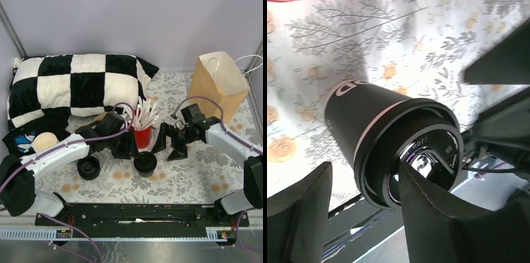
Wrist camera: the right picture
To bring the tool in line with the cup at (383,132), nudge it right.
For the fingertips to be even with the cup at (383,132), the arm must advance 0.01 meters.
